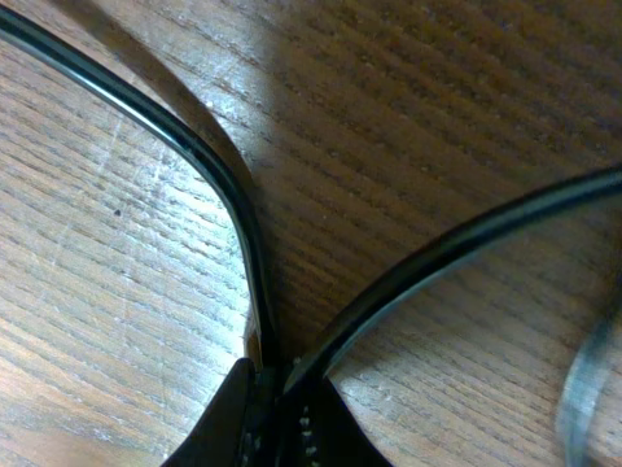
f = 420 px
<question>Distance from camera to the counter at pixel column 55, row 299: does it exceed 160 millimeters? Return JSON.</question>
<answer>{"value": false}</answer>
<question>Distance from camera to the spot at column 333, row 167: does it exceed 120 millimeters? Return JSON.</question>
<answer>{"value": false}</answer>
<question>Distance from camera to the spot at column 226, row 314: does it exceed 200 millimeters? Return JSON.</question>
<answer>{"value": false}</answer>
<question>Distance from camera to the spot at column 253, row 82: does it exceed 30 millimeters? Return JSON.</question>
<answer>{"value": true}</answer>
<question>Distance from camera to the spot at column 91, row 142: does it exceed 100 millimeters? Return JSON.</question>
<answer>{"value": false}</answer>
